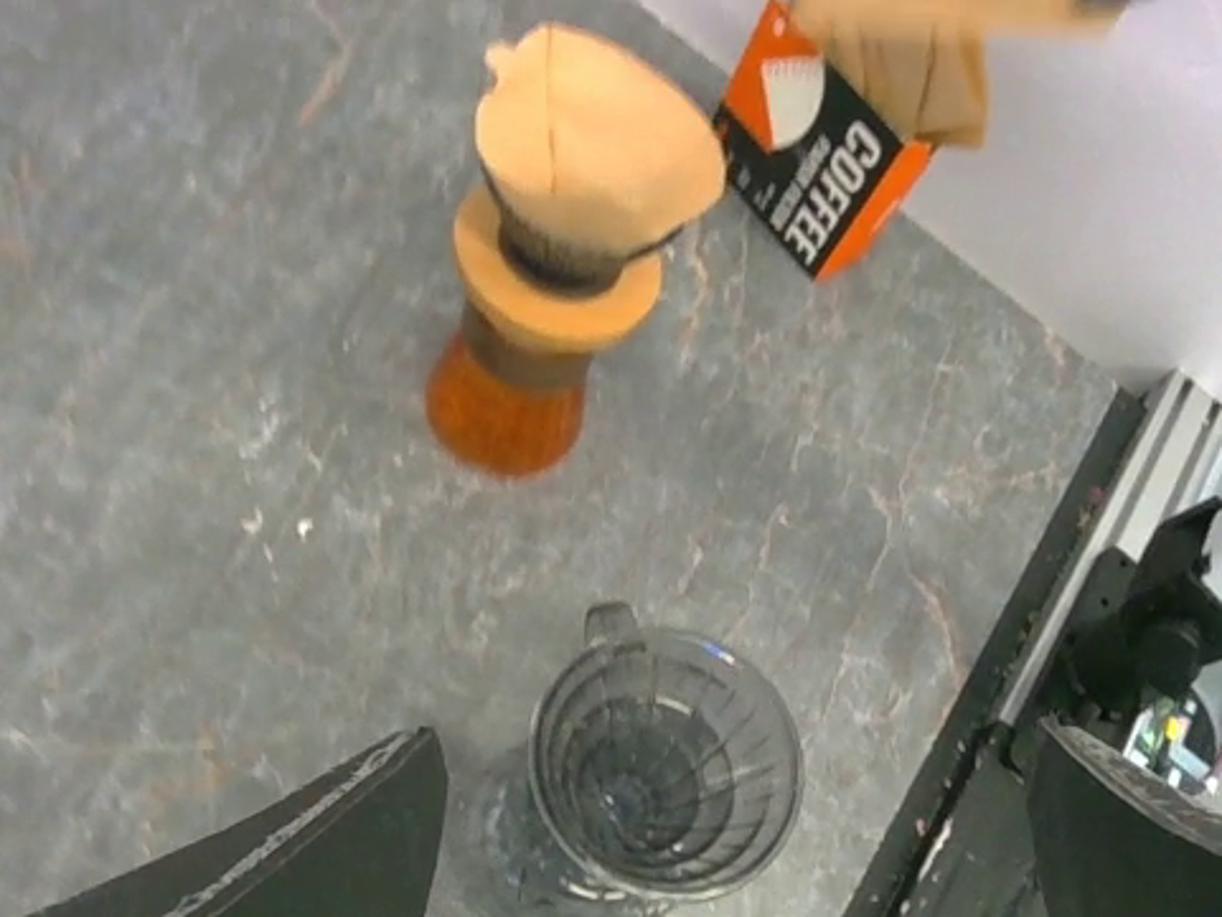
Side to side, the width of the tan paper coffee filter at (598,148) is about ten centimetres.
